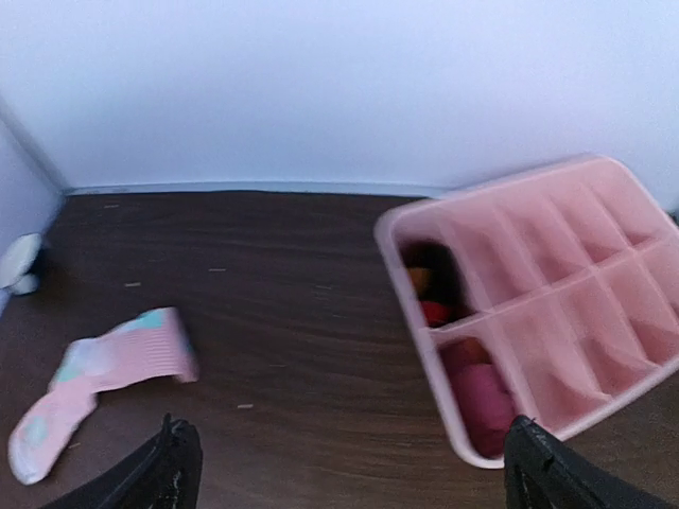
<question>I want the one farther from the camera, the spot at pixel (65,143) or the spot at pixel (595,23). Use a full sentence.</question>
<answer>Given the spot at pixel (65,143) and the spot at pixel (595,23), the farther one from the lens is the spot at pixel (65,143).</answer>
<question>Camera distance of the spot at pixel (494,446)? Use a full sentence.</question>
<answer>The range from the camera to the spot at pixel (494,446) is 23.0 centimeters.</answer>
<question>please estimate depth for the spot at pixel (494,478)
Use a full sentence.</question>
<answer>The scene depth at the spot at pixel (494,478) is 25.6 centimeters.</answer>
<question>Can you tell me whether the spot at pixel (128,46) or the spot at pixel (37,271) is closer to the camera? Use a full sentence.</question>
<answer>Between the spot at pixel (128,46) and the spot at pixel (37,271), the lens is nearest to the spot at pixel (128,46).</answer>
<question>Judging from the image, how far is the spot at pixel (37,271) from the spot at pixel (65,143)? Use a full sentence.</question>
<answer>Measured in 3D, the distance from the spot at pixel (37,271) to the spot at pixel (65,143) is 27.4 centimeters.</answer>
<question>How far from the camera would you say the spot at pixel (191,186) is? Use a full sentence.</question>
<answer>Along the camera's viewing axis, the spot at pixel (191,186) is 54.0 centimeters out.</answer>
